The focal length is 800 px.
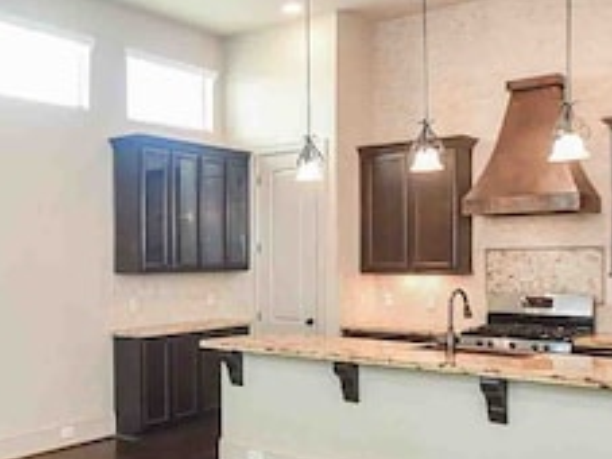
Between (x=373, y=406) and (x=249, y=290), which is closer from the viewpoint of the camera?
(x=373, y=406)

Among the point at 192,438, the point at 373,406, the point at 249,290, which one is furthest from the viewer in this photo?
the point at 249,290

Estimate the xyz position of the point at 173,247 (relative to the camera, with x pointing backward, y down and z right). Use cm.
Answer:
(-707, 16, -120)

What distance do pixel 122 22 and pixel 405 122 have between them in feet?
9.16

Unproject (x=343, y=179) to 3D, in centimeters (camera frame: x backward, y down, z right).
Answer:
(-764, -45, 28)

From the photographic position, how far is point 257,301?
8139mm

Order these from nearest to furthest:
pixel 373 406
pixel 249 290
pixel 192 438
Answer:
pixel 373 406 → pixel 192 438 → pixel 249 290

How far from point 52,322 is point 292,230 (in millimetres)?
2666

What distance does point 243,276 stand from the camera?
817 centimetres

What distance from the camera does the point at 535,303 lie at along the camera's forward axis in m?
7.20

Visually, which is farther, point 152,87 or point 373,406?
point 152,87

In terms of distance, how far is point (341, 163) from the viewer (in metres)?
7.59

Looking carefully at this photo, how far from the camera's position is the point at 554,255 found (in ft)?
23.6

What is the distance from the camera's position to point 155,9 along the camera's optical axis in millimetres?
7150

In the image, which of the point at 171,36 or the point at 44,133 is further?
the point at 171,36

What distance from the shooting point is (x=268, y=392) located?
561 centimetres

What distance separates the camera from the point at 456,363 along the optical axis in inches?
192

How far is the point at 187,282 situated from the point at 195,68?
209 centimetres

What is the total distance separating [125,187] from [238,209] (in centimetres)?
150

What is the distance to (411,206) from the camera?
7637 millimetres

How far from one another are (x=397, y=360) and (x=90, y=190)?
3002 mm

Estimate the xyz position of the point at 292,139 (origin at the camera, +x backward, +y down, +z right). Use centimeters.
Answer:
(-786, -85, -18)

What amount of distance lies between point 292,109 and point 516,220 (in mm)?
2205
